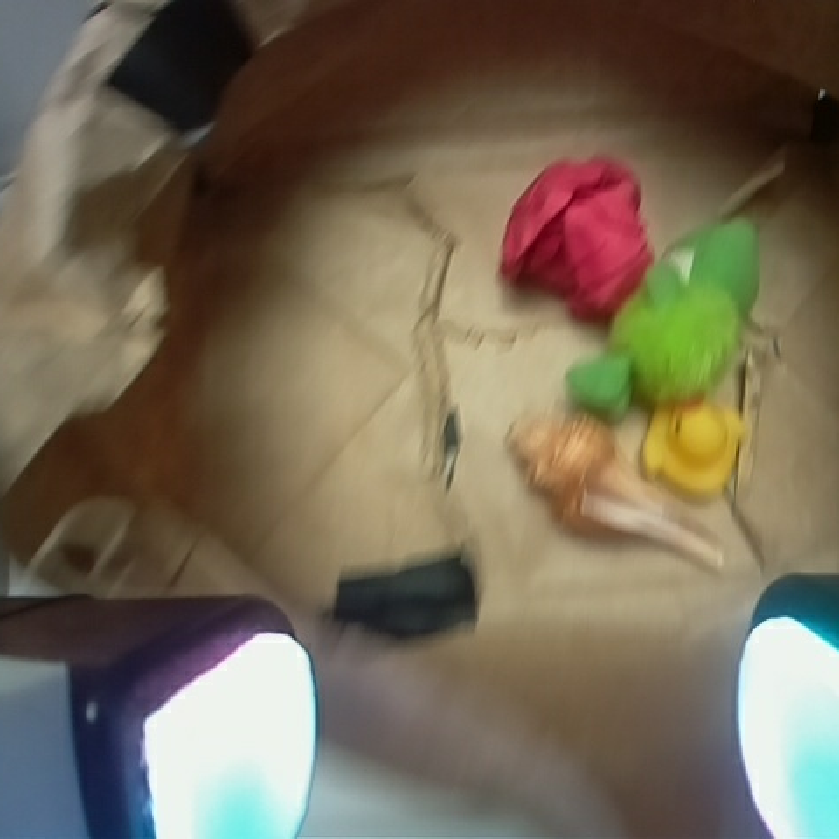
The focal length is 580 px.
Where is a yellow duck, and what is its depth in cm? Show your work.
Location: (693, 441)
Edges: (647, 433), (735, 460)
Size in pixels = √((735 − 647)² + (460 − 433)²) = 92 px
Physical size ≈ 3.1 cm
Depth = focal length × physical size / size in pixels = 580 × 3.1 / 92 = 19.5 cm
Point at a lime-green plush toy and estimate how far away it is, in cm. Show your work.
Location: (677, 331)
Edges: (609, 419), (755, 236)
Size in pixels = √((755 − 609)² + (419 − 236)²) = 234 px
Physical size ≈ 7.4 cm
Depth = focal length × physical size / size in pixels = 580 × 7.4 / 234 = 18.3 cm
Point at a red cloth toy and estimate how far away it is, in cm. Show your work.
Location: (575, 236)
Edges: (520, 200), (649, 266)
Size in pixels = √((649 − 520)² + (266 − 200)²) = 145 px
Physical size ≈ 4.7 cm
Depth = focal length × physical size / size in pixels = 580 × 4.7 / 145 = 18.8 cm
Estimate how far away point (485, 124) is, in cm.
21.9
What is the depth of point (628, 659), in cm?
19.5
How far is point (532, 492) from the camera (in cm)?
20.4
